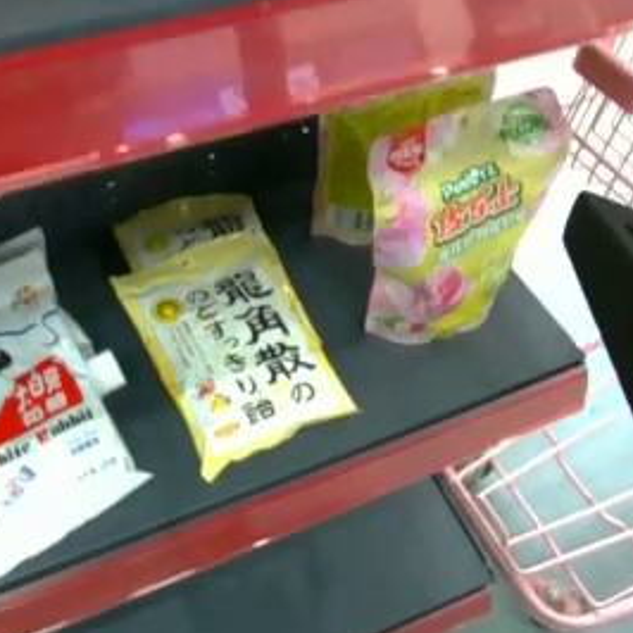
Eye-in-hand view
Could you tell me the width of the yellow bag @ column 210, row 305, in cm?
=> 13.0
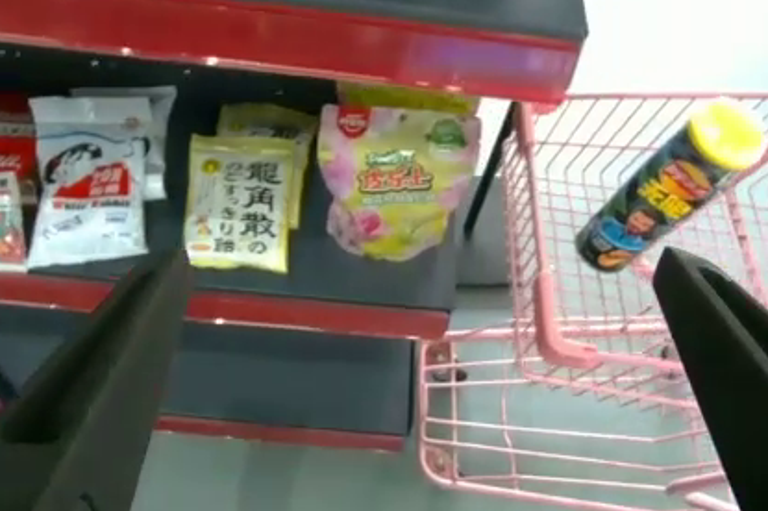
Could you tell me the width of the yellow lid, in cm?
=> 6.5
